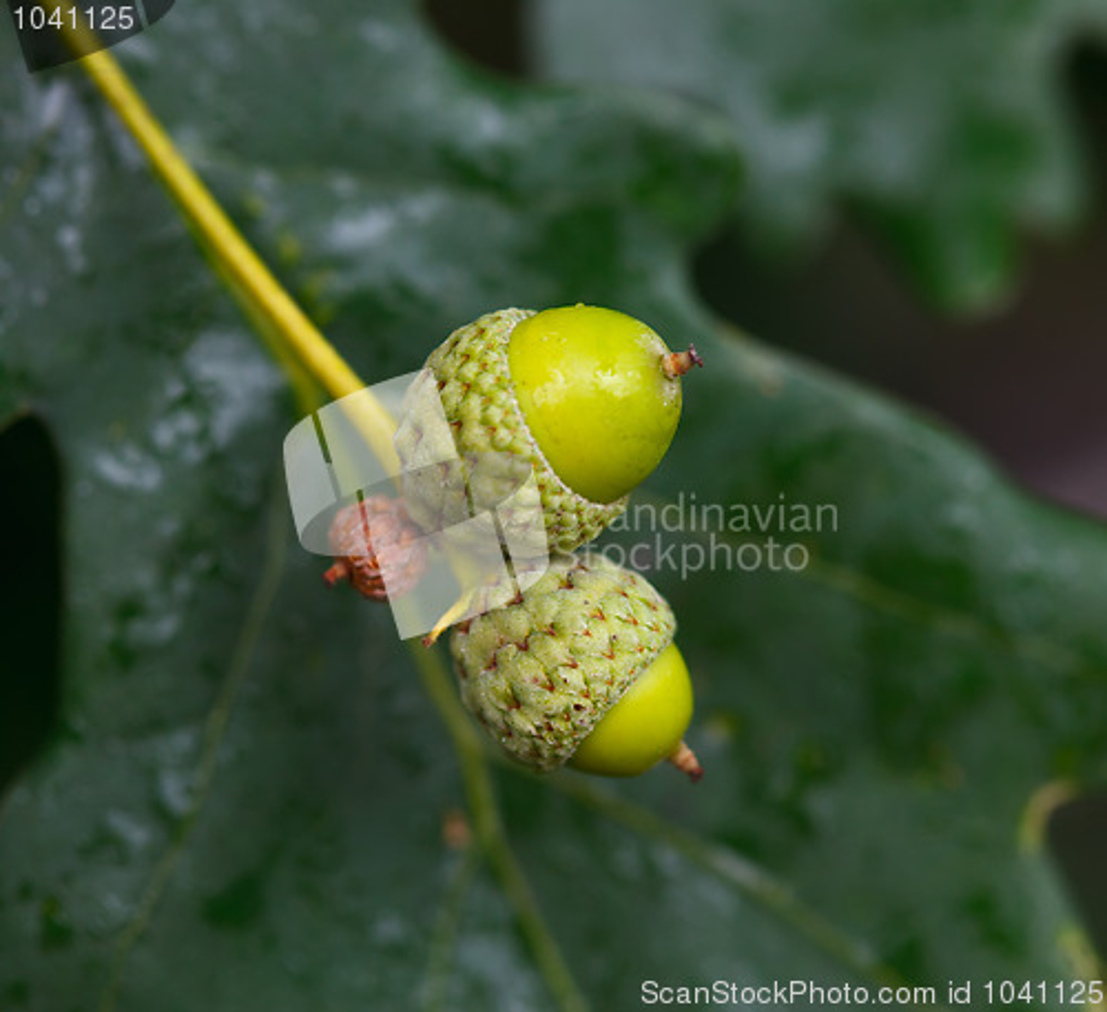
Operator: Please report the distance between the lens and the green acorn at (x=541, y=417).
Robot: 130 millimeters
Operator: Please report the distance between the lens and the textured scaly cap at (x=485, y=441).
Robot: 131 millimeters
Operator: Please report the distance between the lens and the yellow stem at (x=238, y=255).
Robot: 151 millimeters
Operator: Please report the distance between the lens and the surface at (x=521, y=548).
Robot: 135 millimeters
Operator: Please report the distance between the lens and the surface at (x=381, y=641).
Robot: 164 millimeters
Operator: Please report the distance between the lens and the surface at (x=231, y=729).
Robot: 162 millimeters
